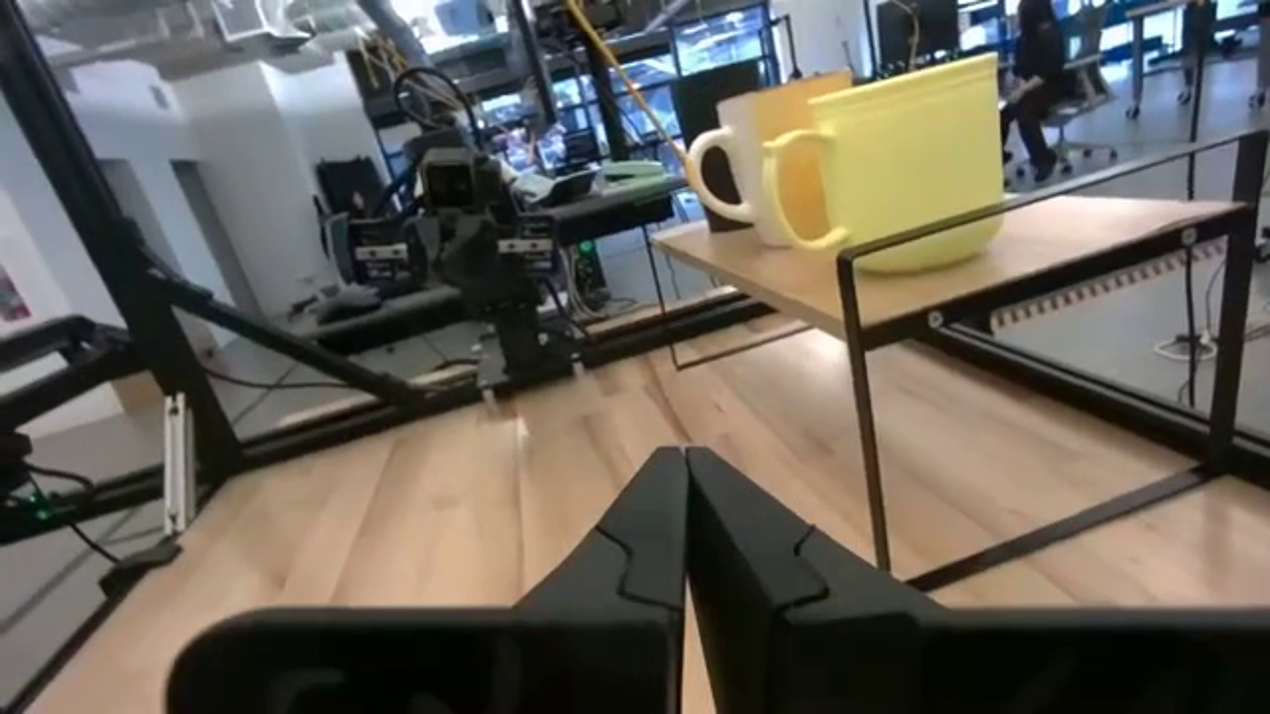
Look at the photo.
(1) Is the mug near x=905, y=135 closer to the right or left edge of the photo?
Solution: right
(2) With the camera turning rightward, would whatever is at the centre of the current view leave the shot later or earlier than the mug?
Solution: earlier
